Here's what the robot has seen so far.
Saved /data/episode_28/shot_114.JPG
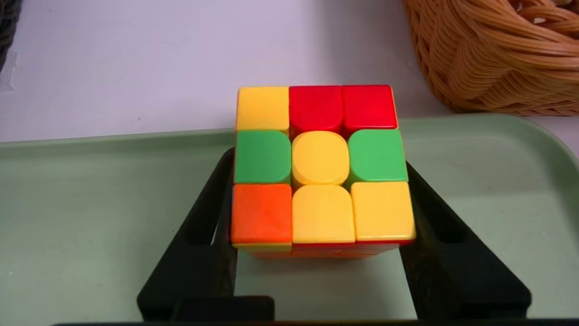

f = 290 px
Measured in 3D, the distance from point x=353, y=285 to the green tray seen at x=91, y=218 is 133 millimetres.
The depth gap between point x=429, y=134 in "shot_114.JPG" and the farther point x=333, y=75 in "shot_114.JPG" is 25 millimetres.
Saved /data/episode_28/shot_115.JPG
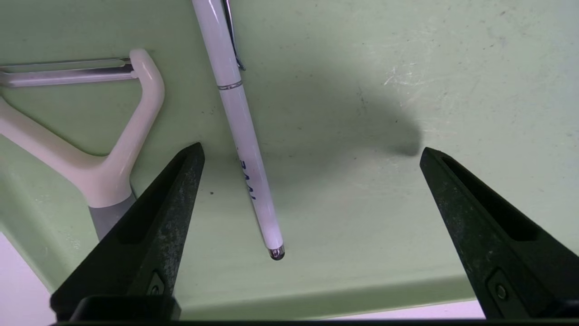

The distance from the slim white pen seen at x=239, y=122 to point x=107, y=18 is 57 millimetres.
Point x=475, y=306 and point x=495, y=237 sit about 157 millimetres from each other.
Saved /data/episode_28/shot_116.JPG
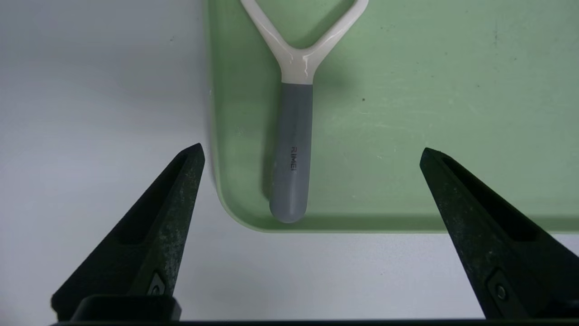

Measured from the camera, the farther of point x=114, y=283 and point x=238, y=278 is point x=238, y=278.
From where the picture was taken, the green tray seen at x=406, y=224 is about 204 millimetres away.
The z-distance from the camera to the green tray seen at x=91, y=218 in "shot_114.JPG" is 146 millimetres.
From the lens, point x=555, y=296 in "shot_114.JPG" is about 130 millimetres away.
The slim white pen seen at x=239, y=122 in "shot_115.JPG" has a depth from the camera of 113 millimetres.
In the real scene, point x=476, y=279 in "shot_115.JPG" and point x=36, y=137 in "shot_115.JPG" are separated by 159 millimetres, point to point.
